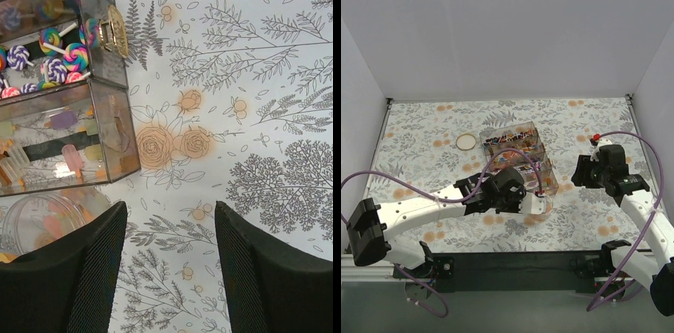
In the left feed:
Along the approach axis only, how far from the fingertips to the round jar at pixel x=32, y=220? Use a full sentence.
Along where the gripper points, the separation between its tips and the round jar at pixel x=32, y=220 is 7.6 cm.
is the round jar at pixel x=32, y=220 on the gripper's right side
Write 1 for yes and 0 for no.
0
